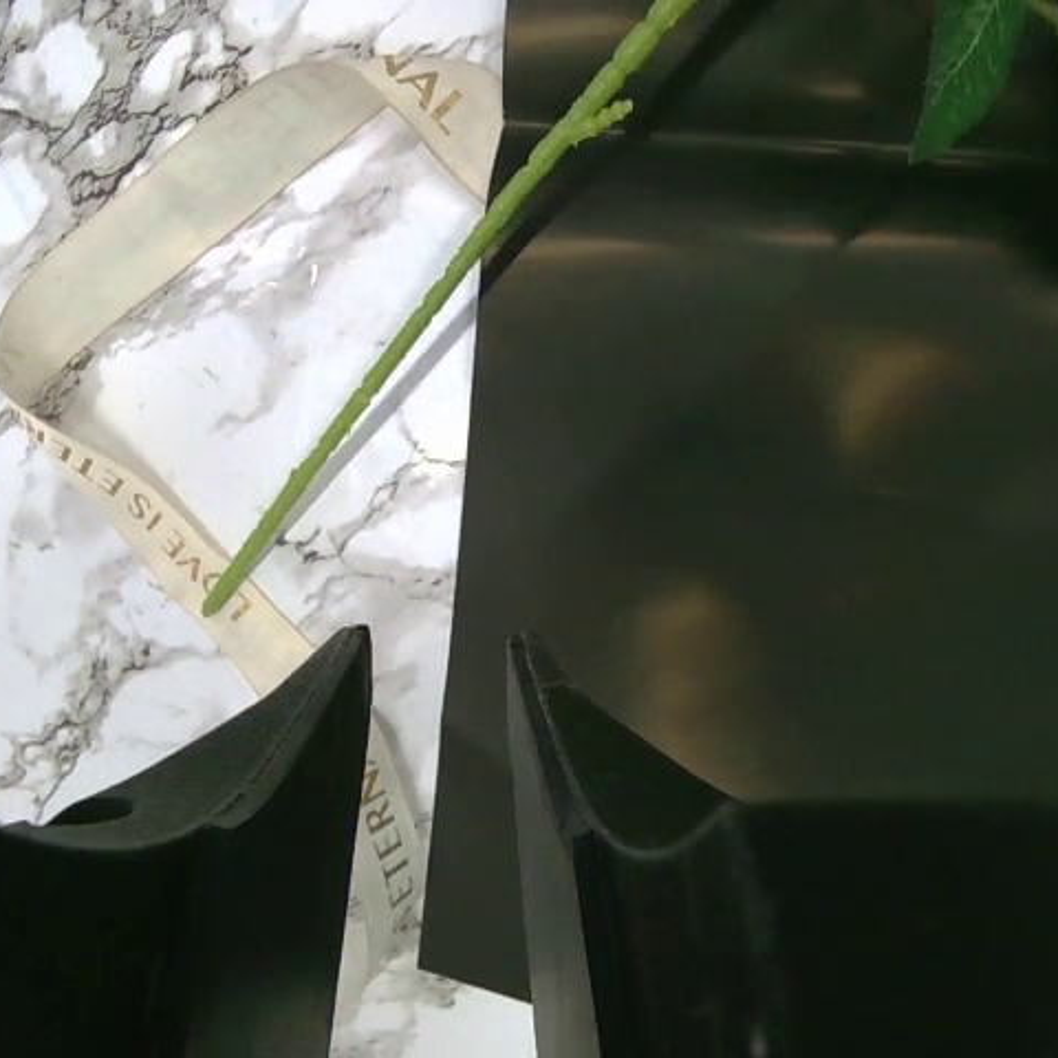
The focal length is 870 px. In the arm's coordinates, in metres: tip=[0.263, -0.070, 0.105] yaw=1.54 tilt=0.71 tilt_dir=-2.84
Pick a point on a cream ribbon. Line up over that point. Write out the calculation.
Cream ribbon: pixel (287, 120)
Spot straight below the gripper: (543, 541)
Error right in the image ≈ -0.068 m
Error up in the image ≈ 0.111 m
Image right, in the arm's axes = (cos(yaw), sin(yaw)) = (cos(1.54), sin(1.54)) = (0.031, 1.000)
Image up, in the arm's axes = (-sin(yaw), cos(yaw)) = (-1.000, 0.031)
Move = error right × image right + error up × image up = -0.068 × (0.031, 1.000) + 0.111 × (-1.000, 0.031) = (-0.113, -0.065) m
Target = tip + move = (0.263, -0.070) + (-0.113, -0.065) = (0.150, -0.135) m
Length of the move = √((-0.113)² + (-0.065)²) = 0.130 m
Lined up already (within 0.02 m)? 0.130 ≥ 0.02, so no
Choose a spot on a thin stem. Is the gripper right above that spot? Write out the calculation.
Thin stem: pixel (591, 115)
Spot straight below the gripper: (543, 541)
Error right in the image ≈ 0.014 m
Error up in the image ≈ 0.102 m
Image right, in the arm's axes = (cos(yaw), sin(yaw)) = (cos(1.54), sin(1.54)) = (0.031, 1.000)
Image up, in the arm's axes = (-sin(yaw), cos(yaw)) = (-1.000, 0.031)
Move = error right × image right + error up × image up = 0.014 × (0.031, 1.000) + 0.102 × (-1.000, 0.031) = (-0.102, 0.017) m
Target = tip + move = (0.263, -0.070) + (-0.102, 0.017) = (0.161, -0.053) m
Length of the move = √((-0.102)² + 0.017²) = 0.103 m
Lined up (within 0.02 m)? 0.103 ≥ 0.02, so no
